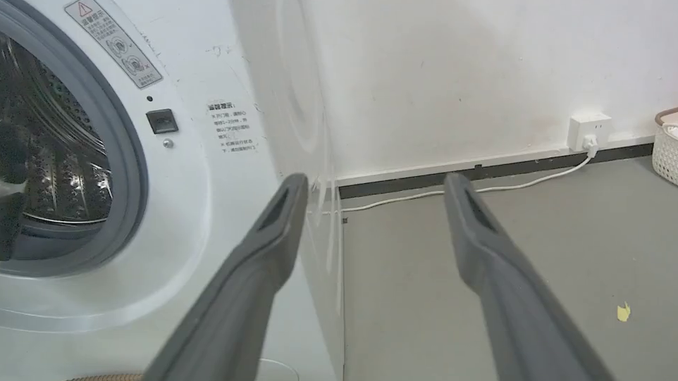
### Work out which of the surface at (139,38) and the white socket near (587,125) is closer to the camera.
surface at (139,38)

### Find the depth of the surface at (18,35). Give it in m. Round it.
0.30

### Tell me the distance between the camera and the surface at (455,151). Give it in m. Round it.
0.95

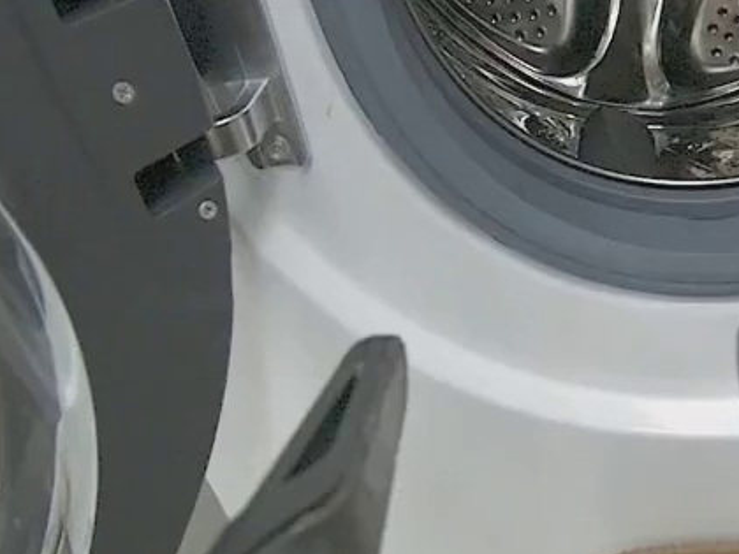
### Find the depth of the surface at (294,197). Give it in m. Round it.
0.44

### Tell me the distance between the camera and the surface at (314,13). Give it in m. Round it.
0.39

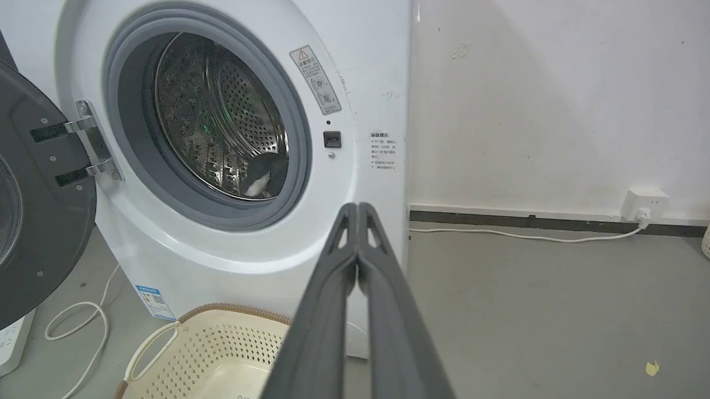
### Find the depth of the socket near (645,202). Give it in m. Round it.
0.82

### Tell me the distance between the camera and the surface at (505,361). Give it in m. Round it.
0.56

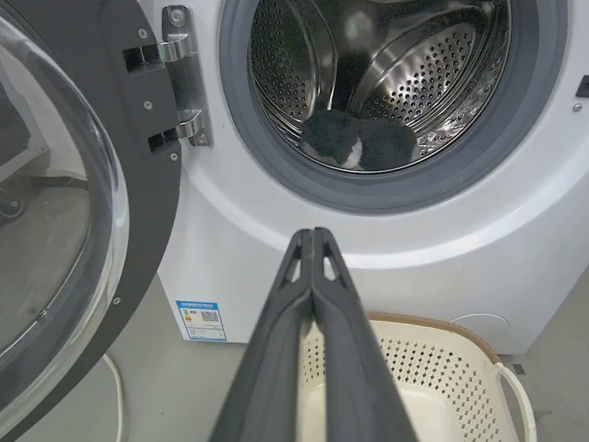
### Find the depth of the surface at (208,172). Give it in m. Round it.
0.44

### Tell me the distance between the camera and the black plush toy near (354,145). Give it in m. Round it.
0.53

